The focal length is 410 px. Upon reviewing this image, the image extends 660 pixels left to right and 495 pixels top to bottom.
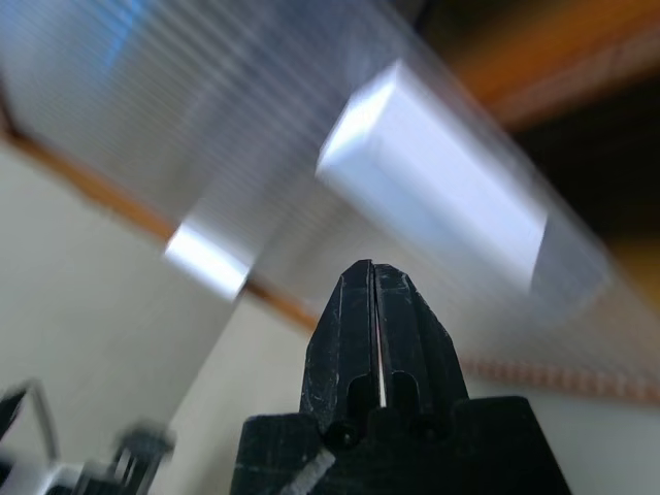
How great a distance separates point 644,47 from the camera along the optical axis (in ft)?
0.30

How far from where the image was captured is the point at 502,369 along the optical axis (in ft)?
0.71

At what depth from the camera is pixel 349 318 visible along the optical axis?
0.269ft

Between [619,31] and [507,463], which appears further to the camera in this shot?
[619,31]

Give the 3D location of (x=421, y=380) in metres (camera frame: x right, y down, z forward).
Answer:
(0.016, 0.022, 0.067)

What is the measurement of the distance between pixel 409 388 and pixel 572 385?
163mm

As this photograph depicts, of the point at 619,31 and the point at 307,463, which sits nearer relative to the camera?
the point at 307,463

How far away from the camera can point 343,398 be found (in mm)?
66

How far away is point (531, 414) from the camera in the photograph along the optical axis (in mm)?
57

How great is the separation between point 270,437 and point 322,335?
0.03 meters

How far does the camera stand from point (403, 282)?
9.2 centimetres

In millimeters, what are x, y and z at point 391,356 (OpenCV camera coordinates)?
(12, 19, 72)

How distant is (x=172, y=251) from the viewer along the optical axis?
10.40 inches

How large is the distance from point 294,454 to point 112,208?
247 millimetres

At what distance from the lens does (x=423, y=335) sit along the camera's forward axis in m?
0.08

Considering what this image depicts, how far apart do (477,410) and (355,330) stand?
0.089 ft

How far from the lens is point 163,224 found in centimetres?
26.6

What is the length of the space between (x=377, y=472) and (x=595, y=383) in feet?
0.57

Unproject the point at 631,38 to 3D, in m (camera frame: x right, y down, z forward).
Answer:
(0.071, -0.049, 0.093)

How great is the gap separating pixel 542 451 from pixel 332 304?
0.157ft
